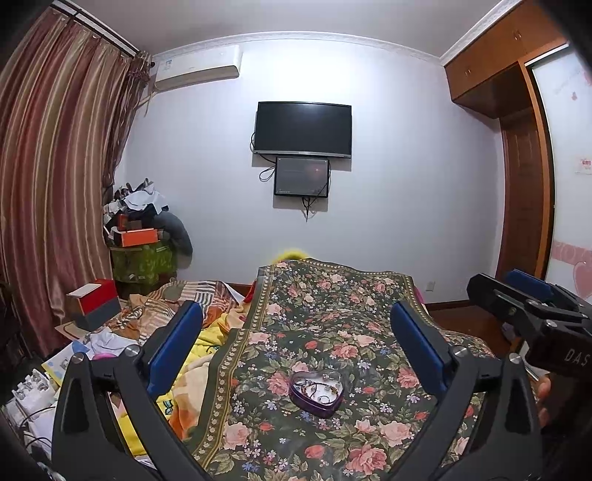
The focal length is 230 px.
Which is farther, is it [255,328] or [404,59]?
[404,59]

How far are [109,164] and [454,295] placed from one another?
3.48 metres

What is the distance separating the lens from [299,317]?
2.503 ft

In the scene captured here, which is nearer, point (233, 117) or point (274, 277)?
point (274, 277)

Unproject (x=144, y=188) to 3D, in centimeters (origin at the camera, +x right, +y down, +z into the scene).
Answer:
(-119.6, -39.2, 146.9)

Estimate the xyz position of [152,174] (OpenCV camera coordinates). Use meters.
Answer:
(-1.294, -0.580, 1.684)

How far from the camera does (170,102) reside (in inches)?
62.61

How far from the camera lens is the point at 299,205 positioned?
1717 mm

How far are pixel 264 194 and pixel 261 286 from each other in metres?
0.99

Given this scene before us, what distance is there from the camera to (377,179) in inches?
65.67

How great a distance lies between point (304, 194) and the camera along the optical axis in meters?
1.63

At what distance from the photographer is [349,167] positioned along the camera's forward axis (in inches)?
65.30

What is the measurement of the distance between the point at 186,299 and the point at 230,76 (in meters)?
1.79

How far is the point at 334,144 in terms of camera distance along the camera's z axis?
1.57 m

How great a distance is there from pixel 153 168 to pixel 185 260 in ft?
2.90

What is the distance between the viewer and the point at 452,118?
1.55 m

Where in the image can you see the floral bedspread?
[333,322]

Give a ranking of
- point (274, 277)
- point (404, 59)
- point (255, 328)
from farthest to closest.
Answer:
point (404, 59), point (274, 277), point (255, 328)
